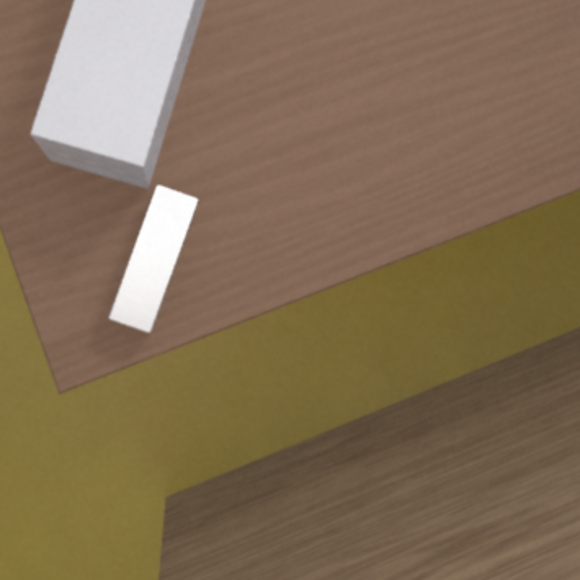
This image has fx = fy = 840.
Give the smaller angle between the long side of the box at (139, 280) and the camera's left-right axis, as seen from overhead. 71°.
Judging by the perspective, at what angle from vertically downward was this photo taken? 8°.
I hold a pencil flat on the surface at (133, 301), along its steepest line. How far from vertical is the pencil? 90°.
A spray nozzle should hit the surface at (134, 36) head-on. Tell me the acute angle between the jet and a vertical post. 0°.
